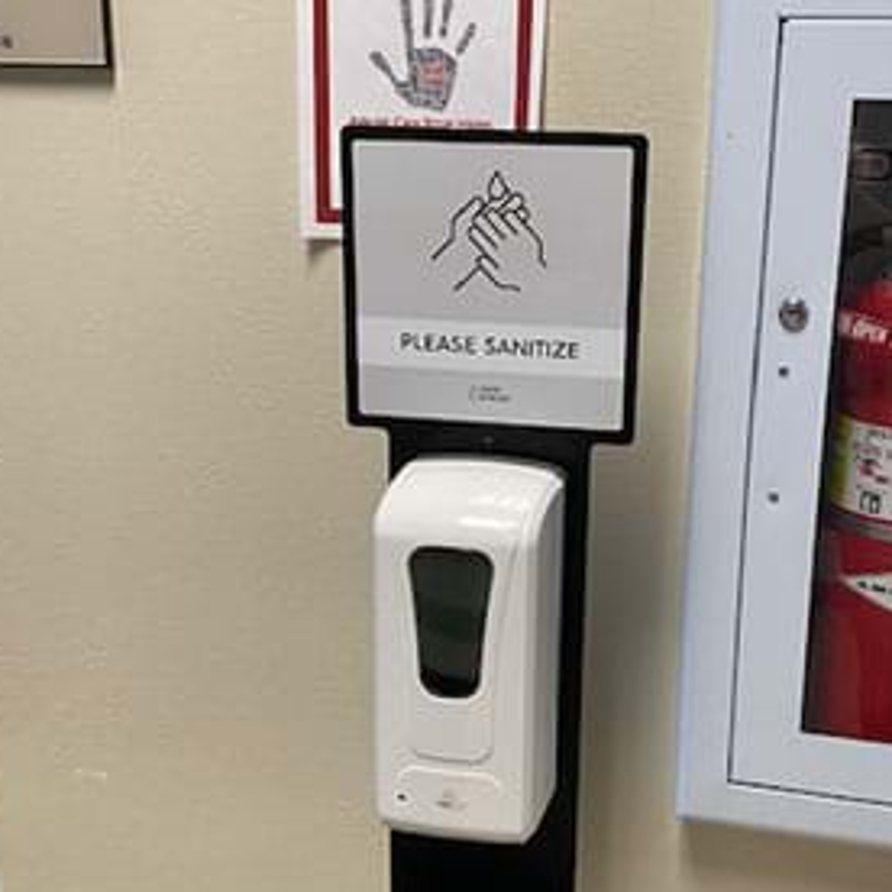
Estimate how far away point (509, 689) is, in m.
0.71
